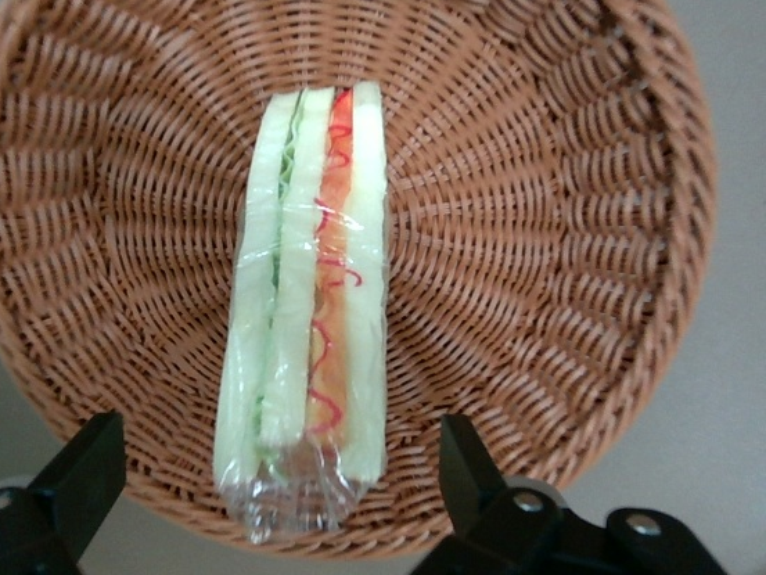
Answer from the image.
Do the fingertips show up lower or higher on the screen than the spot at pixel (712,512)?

Higher

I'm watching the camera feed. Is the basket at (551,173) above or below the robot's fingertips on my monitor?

Above

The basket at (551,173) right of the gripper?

Yep

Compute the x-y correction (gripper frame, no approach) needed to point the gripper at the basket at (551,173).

Right by 11.4 cm and up by 7.3 cm

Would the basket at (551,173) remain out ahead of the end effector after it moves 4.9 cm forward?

Yep

